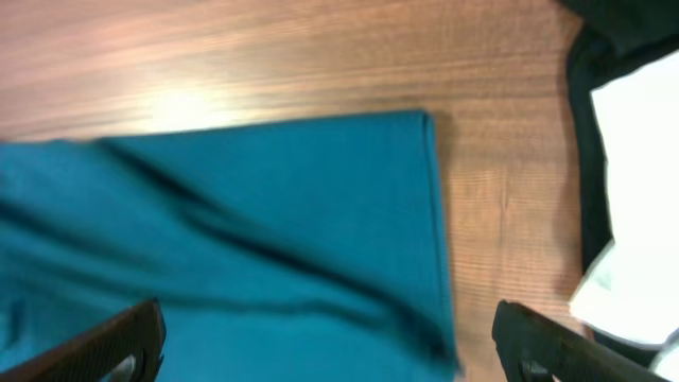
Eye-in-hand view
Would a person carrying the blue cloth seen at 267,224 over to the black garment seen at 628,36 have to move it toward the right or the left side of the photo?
Right
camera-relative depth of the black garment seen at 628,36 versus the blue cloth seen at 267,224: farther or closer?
Closer
